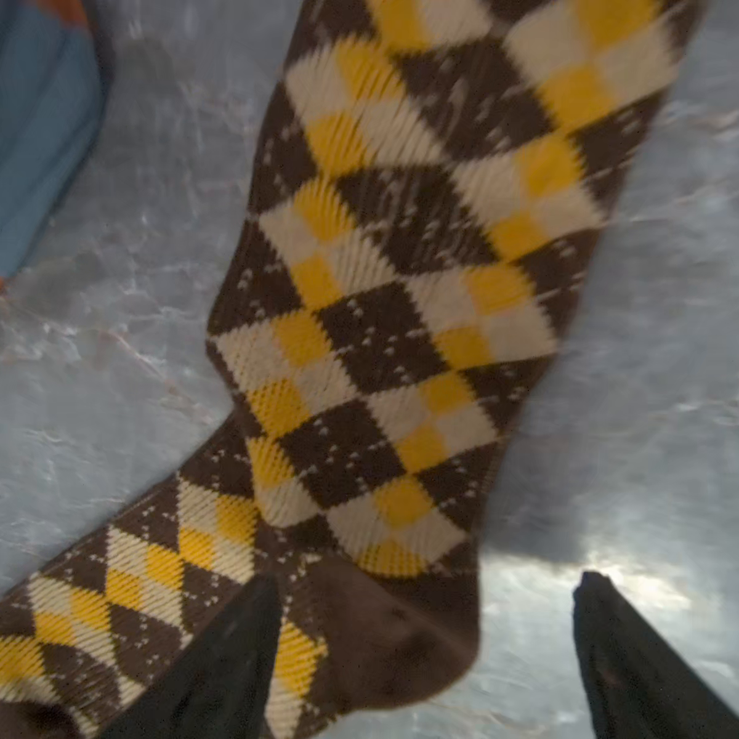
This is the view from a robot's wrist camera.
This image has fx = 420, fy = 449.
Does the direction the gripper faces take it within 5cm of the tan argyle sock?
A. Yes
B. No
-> B
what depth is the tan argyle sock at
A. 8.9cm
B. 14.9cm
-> A
